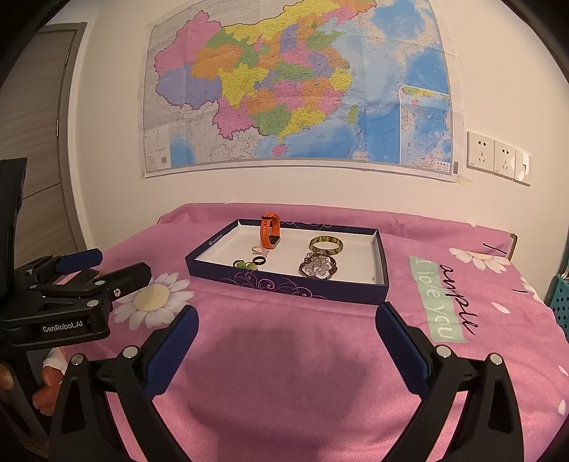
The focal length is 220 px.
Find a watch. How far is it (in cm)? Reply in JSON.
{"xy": [269, 241], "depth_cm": 38.6}
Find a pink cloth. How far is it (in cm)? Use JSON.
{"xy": [279, 377], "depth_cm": 17.2}
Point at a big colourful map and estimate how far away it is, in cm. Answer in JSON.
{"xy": [244, 80], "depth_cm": 41.9}
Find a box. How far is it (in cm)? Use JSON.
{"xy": [362, 254], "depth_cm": 37.1}
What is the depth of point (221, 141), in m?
0.506
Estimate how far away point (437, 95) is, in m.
0.309
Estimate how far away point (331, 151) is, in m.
0.446
